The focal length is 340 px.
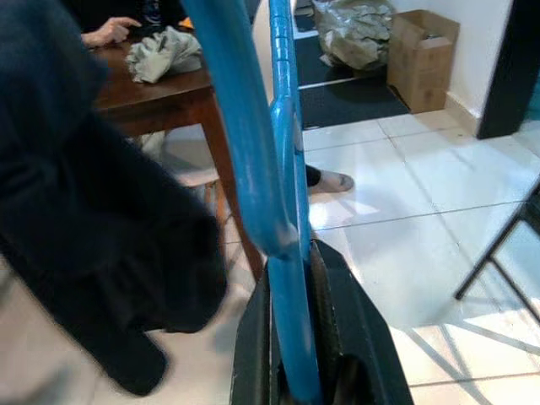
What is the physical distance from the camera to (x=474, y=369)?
79.3 cm

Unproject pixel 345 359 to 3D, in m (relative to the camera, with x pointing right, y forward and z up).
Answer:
(0.014, 0.063, -0.030)

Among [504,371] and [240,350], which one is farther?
[504,371]

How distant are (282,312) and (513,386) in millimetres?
959

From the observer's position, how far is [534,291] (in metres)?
0.892

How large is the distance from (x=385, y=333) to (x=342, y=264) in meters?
0.020

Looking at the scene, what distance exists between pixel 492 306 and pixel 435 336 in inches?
6.94

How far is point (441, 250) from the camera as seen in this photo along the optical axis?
3.422 ft

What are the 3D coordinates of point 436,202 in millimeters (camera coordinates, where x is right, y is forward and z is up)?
(597, 1210, -13)

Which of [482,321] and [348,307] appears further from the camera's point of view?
[482,321]

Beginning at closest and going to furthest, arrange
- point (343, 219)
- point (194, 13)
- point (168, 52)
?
point (194, 13) < point (168, 52) < point (343, 219)

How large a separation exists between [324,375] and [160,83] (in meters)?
0.706

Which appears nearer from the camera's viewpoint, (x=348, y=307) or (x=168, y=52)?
(x=348, y=307)

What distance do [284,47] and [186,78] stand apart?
58.5cm

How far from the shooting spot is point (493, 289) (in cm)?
91.5

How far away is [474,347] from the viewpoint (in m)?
0.826

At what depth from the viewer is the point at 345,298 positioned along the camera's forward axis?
0.075m

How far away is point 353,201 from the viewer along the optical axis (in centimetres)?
128.3

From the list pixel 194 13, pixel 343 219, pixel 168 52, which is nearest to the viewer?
pixel 194 13

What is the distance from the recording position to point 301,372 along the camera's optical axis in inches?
2.58

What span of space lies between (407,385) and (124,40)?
1195 mm

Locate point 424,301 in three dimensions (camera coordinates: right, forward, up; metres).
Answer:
(0.425, 0.926, -0.278)

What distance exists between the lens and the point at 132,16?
1.214 m
